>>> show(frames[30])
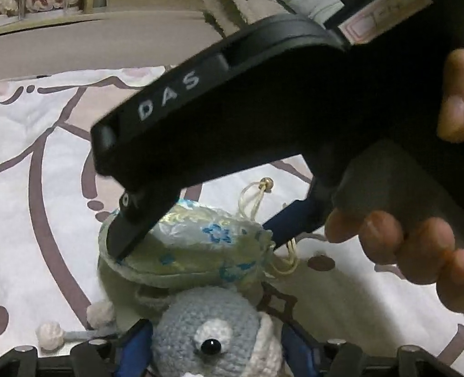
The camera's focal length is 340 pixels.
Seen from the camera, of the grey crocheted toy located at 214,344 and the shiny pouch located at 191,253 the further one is the shiny pouch.
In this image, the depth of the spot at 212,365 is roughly 112 millimetres.
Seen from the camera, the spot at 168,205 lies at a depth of 126 millimetres.
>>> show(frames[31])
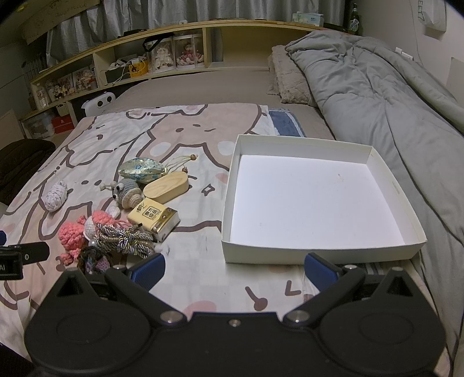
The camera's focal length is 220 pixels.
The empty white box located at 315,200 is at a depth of 369 millimetres.
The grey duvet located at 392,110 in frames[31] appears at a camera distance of 425 millimetres.
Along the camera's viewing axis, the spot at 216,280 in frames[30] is 152 millimetres out.
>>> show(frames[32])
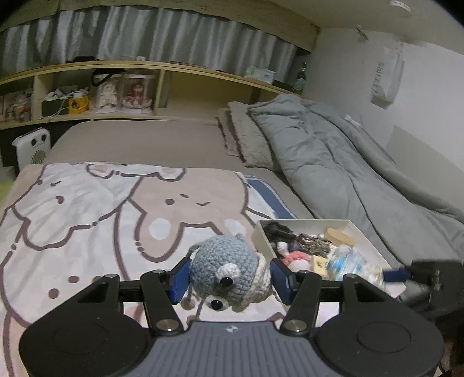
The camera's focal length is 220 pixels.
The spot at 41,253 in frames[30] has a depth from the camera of 184 millimetres.
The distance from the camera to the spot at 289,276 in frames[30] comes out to 215 millimetres.
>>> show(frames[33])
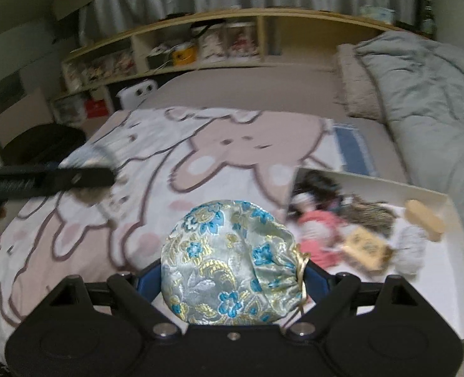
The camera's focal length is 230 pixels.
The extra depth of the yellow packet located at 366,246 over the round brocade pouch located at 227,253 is 161 millimetres.
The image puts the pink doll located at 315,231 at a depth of 290 millimetres.
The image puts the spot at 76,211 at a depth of 414 millimetres.
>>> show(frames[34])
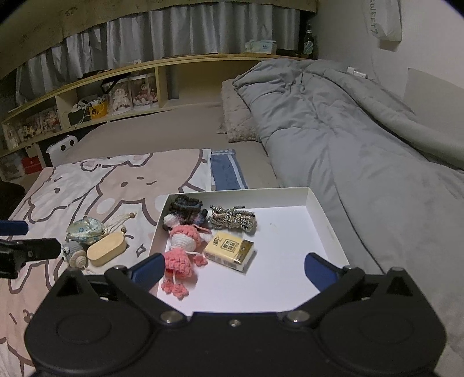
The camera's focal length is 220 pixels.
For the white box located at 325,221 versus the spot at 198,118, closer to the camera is the white box located at 325,221.
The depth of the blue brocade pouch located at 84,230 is 366 millimetres.
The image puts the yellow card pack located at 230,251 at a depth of 361 millimetres.
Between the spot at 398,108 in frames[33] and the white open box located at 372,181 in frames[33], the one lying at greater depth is the spot at 398,108 in frames[33].
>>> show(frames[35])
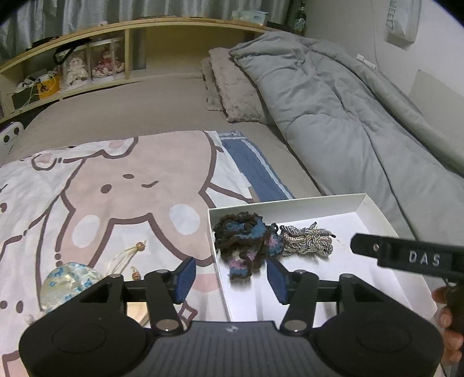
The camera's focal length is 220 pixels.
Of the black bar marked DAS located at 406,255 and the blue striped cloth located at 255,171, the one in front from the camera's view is the black bar marked DAS.
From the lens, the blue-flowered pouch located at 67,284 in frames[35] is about 191 millimetres away.
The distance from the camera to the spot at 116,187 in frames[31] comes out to 341 millimetres.
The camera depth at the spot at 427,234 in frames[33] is 293 millimetres.
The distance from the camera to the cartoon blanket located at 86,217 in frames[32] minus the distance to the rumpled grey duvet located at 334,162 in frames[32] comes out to -367 millimetres.
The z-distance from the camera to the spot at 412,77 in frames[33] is 498 millimetres.
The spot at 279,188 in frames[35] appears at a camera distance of 426 millimetres.
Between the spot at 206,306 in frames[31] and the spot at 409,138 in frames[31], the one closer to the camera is the spot at 206,306 in frames[31].
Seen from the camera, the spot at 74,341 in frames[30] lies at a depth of 142 millimetres.
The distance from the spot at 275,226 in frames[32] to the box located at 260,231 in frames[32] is 38 millimetres.
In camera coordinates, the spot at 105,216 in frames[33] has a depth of 401 millimetres.
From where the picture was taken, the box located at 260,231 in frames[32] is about 438 millimetres away.
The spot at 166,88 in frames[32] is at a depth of 1134 millimetres.
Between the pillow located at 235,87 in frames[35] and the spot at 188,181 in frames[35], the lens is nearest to the spot at 188,181 in frames[35].
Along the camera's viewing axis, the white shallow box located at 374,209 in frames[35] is 355 millimetres out.
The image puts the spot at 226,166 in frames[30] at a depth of 120 millimetres.
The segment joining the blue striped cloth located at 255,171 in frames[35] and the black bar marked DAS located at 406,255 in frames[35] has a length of 363 millimetres.
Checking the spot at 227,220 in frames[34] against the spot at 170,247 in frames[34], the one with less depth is the spot at 170,247 in frames[34].
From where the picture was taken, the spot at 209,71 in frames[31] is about 1025 millimetres away.
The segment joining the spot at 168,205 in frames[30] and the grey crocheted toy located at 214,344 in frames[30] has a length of 54 millimetres.
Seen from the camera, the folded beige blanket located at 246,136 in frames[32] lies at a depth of 883 millimetres.
